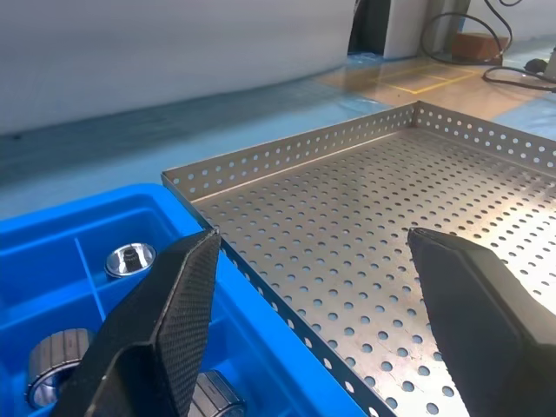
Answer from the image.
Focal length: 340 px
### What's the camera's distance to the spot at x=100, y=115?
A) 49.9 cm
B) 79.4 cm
A

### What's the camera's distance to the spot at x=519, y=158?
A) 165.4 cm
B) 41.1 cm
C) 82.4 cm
B

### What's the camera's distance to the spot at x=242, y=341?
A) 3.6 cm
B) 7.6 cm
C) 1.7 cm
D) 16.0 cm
D

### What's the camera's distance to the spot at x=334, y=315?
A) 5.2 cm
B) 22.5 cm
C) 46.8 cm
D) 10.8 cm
B

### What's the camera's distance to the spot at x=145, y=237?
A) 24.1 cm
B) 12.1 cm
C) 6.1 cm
A

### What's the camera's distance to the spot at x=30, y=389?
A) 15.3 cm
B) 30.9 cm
A

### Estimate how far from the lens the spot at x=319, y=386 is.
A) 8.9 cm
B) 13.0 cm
B

